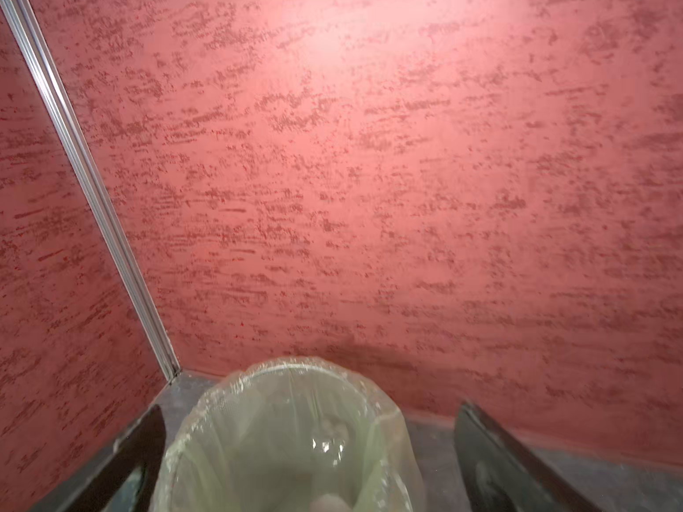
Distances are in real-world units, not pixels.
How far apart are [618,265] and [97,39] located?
92.5 centimetres

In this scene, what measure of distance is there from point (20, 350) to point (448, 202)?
2.739 feet

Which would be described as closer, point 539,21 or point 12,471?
point 539,21

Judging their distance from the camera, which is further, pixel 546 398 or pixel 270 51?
pixel 546 398

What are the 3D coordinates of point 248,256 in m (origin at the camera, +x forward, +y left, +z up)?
(0.624, 0.203, 0.000)

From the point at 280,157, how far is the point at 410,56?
0.239m

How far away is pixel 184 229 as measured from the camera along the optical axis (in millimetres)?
639

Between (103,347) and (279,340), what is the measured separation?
441mm

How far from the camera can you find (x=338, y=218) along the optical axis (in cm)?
53.6

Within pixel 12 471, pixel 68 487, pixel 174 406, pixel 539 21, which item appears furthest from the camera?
pixel 174 406

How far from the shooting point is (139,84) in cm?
50.7

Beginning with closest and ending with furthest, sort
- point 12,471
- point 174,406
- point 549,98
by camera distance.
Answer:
point 549,98
point 12,471
point 174,406

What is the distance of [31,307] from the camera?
53.1 centimetres

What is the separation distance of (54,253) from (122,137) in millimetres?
277

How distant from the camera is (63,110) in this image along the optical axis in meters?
0.555

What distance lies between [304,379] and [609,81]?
53.4cm

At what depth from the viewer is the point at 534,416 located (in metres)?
0.640

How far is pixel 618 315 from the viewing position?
51.7 centimetres

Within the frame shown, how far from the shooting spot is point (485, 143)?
43.9 centimetres

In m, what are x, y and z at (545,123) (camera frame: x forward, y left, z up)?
(0.419, -0.260, 0.161)

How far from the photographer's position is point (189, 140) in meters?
0.535

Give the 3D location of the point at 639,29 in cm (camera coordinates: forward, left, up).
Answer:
(36.6, -32.3, 23.3)
